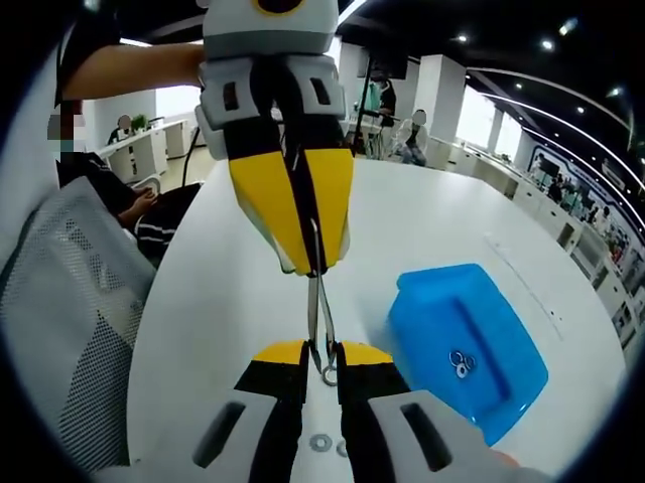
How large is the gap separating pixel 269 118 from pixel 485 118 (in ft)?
19.08

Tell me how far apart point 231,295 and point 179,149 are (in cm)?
414.8

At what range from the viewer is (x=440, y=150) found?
3.18 meters

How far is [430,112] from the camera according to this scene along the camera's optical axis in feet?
9.71

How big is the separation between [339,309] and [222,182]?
0.38 metres

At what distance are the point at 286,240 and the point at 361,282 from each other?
0.583 ft

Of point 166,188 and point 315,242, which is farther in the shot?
point 166,188

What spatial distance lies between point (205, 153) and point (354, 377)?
13.919 feet

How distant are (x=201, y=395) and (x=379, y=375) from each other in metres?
0.14

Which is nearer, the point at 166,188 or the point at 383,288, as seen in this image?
the point at 383,288

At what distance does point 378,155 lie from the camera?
2.16 metres

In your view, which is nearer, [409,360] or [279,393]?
[279,393]

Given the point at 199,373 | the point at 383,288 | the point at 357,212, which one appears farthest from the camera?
the point at 357,212

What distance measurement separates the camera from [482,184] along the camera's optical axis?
77.2 cm

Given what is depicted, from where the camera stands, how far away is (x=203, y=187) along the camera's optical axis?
397 millimetres

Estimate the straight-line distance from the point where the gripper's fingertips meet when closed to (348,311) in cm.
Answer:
8.1

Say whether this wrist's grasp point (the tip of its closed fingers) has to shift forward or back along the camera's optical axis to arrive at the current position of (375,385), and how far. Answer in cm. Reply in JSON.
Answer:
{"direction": "back", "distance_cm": 6.0}

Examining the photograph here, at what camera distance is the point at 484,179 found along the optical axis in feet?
7.62

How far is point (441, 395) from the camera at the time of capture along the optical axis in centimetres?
11.1

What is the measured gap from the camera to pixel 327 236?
78 mm

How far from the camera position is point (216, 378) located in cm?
13.1

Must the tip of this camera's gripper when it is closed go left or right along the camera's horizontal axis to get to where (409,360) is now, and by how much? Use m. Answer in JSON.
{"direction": "right", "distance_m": 0.073}

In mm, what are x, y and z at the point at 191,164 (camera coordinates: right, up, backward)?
(-2090, 1295, -2738)

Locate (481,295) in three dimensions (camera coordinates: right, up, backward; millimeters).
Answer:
(179, -56, -190)

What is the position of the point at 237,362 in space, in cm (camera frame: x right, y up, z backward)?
(-7.2, -9.7, -14.7)

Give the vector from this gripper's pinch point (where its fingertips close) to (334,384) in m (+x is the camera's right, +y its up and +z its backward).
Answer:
(0.004, -0.048, -0.018)

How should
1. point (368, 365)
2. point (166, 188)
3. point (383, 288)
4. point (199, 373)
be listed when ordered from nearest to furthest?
point (368, 365), point (199, 373), point (383, 288), point (166, 188)
